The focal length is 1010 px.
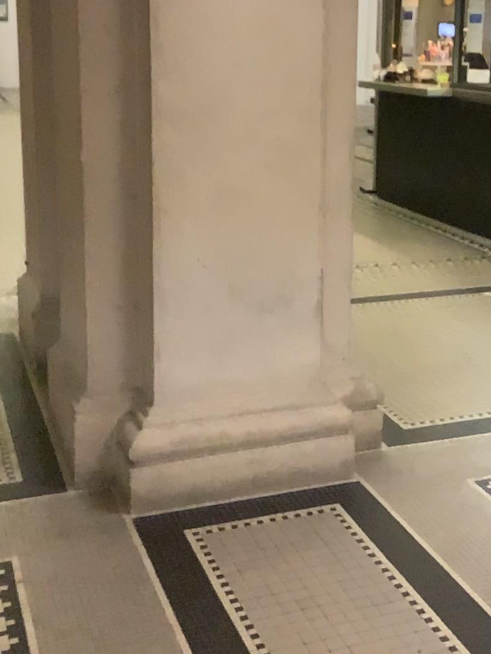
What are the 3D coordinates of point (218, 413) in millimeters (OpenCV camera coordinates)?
(-78, 257, 3103)

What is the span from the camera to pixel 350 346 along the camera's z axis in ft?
12.2

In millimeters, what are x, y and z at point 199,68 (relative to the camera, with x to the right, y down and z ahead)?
(-132, -735, 2824)

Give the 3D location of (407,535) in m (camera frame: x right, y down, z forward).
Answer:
(0.45, 0.58, 2.86)

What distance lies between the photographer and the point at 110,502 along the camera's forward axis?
3.08m

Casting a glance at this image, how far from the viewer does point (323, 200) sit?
126 inches

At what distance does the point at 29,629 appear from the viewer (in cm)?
247

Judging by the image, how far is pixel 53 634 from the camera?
8.05 feet

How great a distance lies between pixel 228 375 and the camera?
3.11 metres

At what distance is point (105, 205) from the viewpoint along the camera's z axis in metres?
3.04

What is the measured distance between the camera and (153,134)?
286 centimetres

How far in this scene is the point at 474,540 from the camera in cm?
283

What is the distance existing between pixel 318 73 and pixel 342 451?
1188 millimetres

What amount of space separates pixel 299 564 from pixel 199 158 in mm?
1154

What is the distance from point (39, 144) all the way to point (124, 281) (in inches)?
40.4
